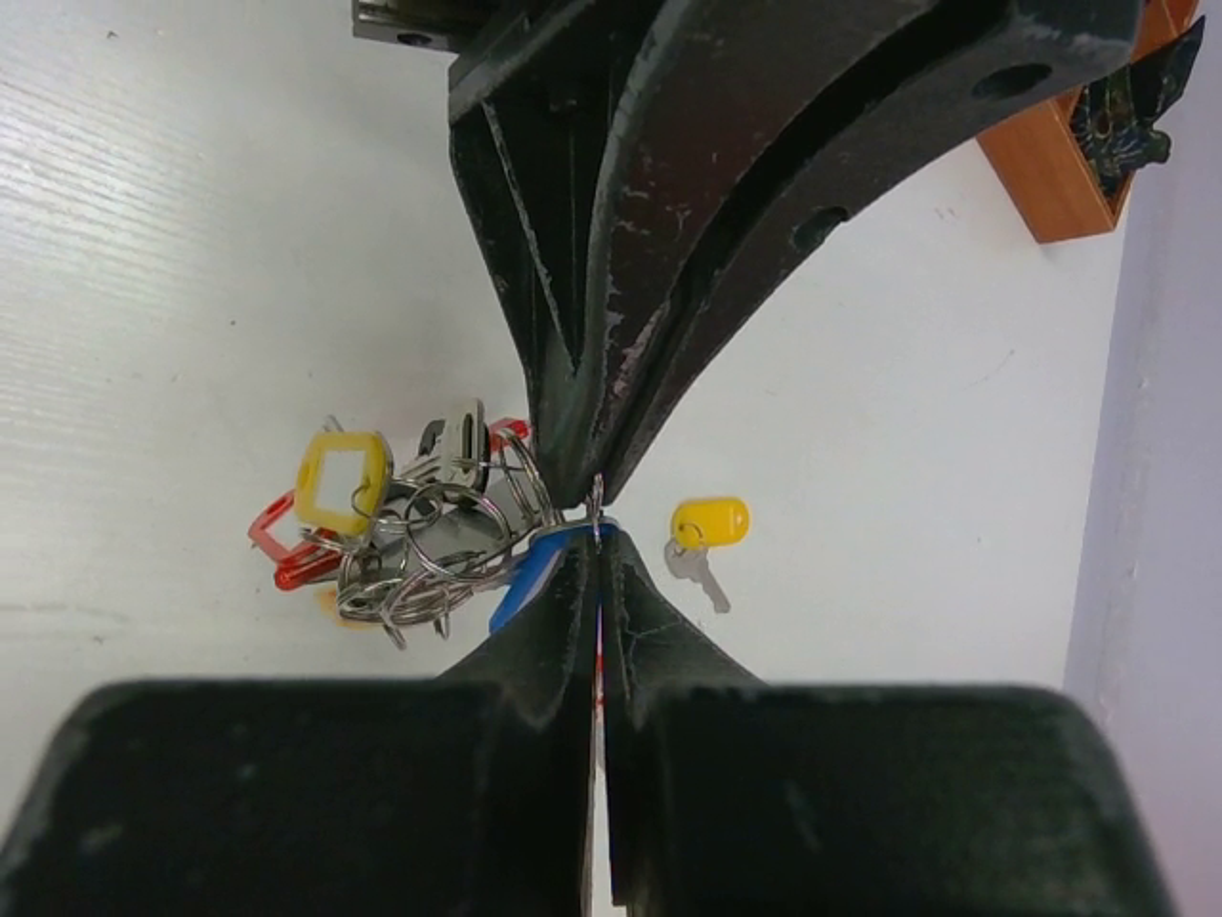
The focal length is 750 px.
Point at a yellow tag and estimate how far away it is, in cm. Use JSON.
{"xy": [346, 469], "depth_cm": 16.2}
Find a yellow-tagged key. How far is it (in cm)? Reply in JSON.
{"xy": [701, 524], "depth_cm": 35.0}
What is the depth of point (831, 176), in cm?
9.6
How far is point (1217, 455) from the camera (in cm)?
54.6
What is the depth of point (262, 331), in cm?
24.4
